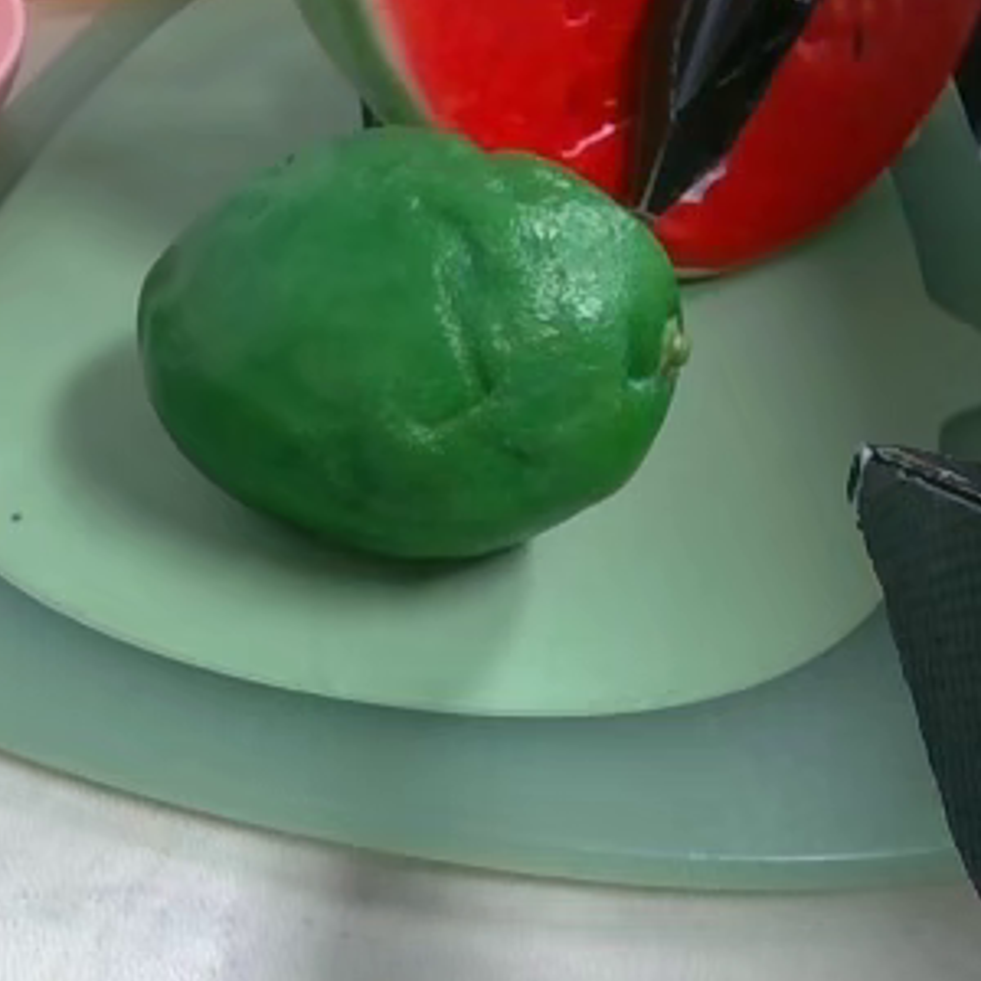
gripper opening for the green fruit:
65 millimetres
